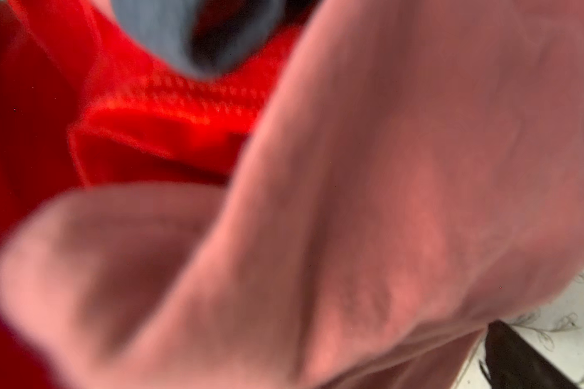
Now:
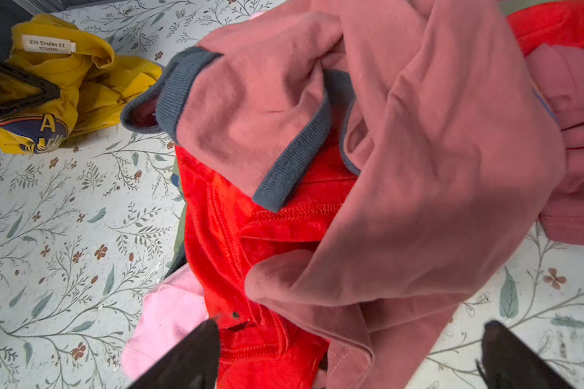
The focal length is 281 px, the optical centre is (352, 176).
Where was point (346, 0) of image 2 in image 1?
out of view
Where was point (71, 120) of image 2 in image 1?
hidden
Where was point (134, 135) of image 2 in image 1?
hidden
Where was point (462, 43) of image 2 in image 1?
out of view
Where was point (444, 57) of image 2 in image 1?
out of view
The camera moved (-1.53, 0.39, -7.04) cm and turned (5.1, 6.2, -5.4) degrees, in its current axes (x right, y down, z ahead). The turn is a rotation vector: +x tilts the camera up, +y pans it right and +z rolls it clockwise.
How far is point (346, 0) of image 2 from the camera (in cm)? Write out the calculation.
Same point in image 1: out of view, so can't triangulate
Estimated depth ≈ 16.1 cm
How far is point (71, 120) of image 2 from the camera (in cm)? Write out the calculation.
Same point in image 1: hidden, so can't triangulate
Estimated depth ≈ 36.0 cm
